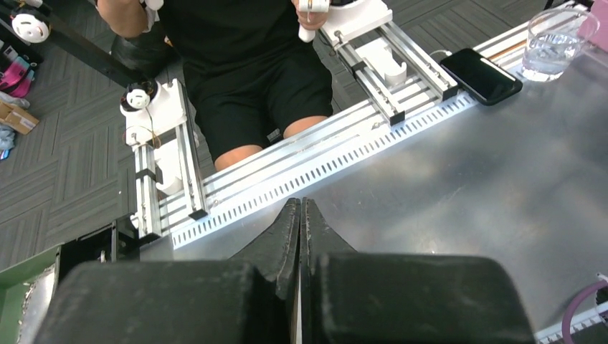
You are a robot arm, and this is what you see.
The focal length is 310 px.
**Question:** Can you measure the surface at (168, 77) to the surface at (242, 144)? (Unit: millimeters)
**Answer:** Approx. 1729 mm.

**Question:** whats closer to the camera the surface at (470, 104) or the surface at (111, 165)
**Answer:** The surface at (470, 104).

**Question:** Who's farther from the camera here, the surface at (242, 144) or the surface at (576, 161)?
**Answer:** The surface at (242, 144).

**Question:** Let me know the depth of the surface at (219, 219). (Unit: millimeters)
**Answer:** Approx. 594 mm.

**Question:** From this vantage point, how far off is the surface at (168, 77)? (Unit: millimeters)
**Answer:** Approx. 2139 mm.

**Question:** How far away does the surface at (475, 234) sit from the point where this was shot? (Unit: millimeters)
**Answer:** Approx. 451 mm.

